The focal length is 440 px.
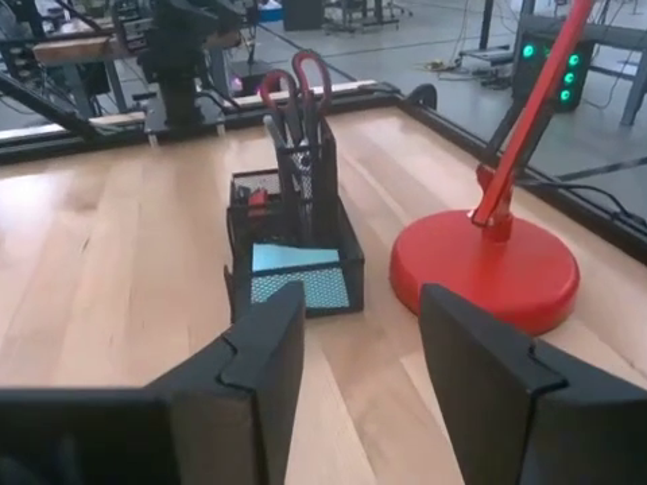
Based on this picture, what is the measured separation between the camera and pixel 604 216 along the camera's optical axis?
42.1cm

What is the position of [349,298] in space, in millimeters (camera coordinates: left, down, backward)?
(-20, 43, -342)

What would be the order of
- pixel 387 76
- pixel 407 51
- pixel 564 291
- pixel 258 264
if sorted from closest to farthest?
pixel 564 291 < pixel 258 264 < pixel 387 76 < pixel 407 51

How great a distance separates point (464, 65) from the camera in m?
4.07

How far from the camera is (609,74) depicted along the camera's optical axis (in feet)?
9.82

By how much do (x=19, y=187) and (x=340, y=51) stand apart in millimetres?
4566

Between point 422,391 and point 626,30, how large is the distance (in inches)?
134.01

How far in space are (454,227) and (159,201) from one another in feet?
1.12

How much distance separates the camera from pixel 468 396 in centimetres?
7.9

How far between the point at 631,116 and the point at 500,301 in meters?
3.29

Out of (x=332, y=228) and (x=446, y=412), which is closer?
(x=446, y=412)

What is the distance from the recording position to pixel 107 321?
1.150 ft

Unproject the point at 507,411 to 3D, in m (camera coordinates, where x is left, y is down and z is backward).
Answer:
(-0.028, 0.026, -0.067)

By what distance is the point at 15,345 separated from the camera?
0.33m

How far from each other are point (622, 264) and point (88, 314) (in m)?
0.46

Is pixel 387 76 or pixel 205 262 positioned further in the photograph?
pixel 387 76

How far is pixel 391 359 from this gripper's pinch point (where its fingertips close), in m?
0.21

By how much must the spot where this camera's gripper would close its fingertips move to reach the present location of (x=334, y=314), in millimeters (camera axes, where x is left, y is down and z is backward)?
(1, 38, -236)

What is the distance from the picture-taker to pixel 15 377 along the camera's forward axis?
0.994 ft

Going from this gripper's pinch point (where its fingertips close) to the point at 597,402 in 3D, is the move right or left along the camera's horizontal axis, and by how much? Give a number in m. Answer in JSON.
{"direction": "right", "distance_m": 0.024}

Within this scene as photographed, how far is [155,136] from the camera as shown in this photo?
26.62 inches

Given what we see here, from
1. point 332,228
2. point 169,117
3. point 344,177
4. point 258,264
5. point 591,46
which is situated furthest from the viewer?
point 591,46

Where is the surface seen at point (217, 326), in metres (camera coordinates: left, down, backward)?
(0.082, 0.065, -0.340)

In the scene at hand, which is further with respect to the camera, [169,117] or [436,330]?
[169,117]

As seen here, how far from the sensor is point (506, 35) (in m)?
4.31

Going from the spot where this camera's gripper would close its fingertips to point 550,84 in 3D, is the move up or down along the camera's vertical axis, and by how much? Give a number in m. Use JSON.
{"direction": "up", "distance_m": 0.143}

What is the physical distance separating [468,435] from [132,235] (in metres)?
0.45
